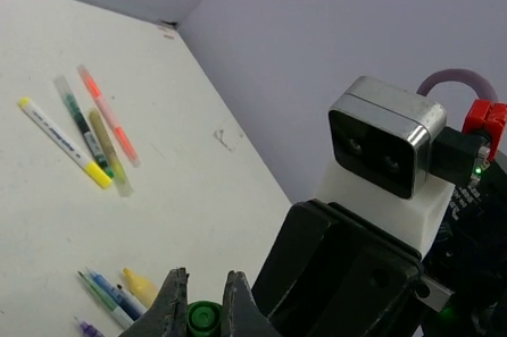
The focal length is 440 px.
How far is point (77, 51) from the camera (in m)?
0.579
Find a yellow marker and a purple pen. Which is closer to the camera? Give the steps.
Yellow marker: at (28, 107), depth: about 45.1 cm
Purple pen: at (92, 334), depth: about 36.3 cm
Comparison: 36.3 < 45.1
Closer to the camera: purple pen
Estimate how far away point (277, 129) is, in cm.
84.1
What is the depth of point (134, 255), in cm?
45.0
